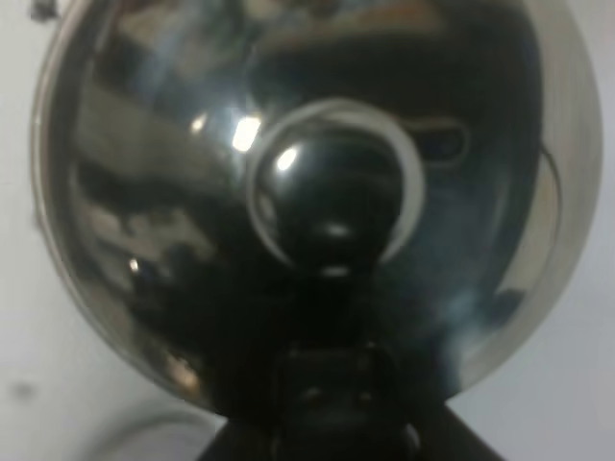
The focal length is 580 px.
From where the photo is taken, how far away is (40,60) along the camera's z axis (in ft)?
0.722

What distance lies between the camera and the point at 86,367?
0.960 ft

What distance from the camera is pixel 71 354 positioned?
284 millimetres

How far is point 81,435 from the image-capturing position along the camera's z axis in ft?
1.010

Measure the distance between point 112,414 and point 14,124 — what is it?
0.165m

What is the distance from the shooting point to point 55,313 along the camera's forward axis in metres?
0.270

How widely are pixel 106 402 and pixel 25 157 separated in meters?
0.142

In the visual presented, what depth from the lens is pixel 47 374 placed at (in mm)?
281

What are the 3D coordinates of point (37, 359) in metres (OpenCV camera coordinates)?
(-0.126, 0.059, 0.274)

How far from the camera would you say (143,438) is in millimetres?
306

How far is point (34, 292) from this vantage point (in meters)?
0.259

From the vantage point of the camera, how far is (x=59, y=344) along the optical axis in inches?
10.92

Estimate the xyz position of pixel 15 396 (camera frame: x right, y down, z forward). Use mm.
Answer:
(-137, 76, 275)

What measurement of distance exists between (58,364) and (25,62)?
0.143 meters

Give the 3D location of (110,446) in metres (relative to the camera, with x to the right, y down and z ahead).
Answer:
(-0.101, 0.109, 0.302)
